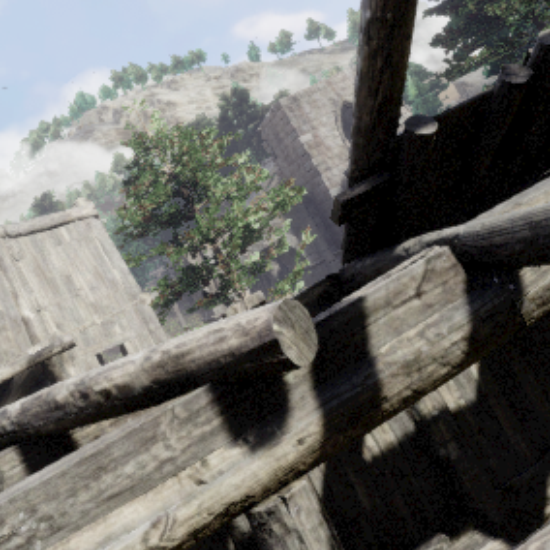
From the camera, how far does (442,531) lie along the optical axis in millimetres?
7863

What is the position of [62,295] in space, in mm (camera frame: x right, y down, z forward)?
(-5196, 489, 14835)

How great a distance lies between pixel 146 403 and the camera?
5.19m

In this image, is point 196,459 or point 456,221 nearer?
point 196,459

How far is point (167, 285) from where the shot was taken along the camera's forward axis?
55.9ft

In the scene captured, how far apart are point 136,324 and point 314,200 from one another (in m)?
18.6

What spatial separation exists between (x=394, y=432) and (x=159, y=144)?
12.2m

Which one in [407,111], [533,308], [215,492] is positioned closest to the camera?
[215,492]

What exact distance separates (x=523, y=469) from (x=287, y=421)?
451cm

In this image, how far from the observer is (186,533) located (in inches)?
177

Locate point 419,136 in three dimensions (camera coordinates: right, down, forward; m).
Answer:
(1.28, -1.29, 5.81)

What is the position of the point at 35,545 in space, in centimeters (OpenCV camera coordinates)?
(-157, 171, 421)

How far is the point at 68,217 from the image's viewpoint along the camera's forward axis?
593 inches

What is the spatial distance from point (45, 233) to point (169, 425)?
11.7 meters

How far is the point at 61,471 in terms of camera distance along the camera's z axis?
14.1 feet

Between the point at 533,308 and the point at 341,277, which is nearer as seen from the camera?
the point at 533,308

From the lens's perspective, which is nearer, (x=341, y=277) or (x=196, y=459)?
(x=196, y=459)

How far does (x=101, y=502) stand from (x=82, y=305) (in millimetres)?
11153

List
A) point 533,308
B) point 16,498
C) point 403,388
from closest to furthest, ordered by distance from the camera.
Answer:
point 16,498, point 403,388, point 533,308

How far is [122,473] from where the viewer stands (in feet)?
14.6

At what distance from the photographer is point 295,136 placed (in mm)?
30379

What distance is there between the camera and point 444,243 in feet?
19.0

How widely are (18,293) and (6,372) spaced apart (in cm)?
155
